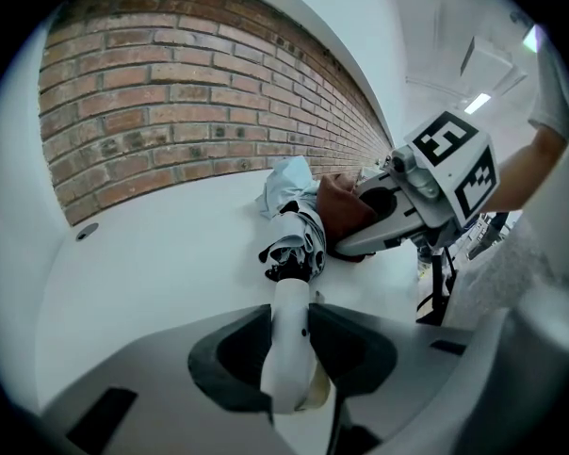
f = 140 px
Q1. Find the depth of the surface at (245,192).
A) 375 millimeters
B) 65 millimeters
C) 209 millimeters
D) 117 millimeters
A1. A

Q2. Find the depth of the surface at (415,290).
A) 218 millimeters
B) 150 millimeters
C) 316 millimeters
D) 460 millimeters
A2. B

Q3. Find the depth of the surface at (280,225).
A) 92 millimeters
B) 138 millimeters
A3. B

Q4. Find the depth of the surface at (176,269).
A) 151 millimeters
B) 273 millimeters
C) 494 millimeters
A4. A

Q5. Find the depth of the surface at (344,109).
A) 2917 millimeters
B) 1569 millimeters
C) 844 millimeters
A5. C

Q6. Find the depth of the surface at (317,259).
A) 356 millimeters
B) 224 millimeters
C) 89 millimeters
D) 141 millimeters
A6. D

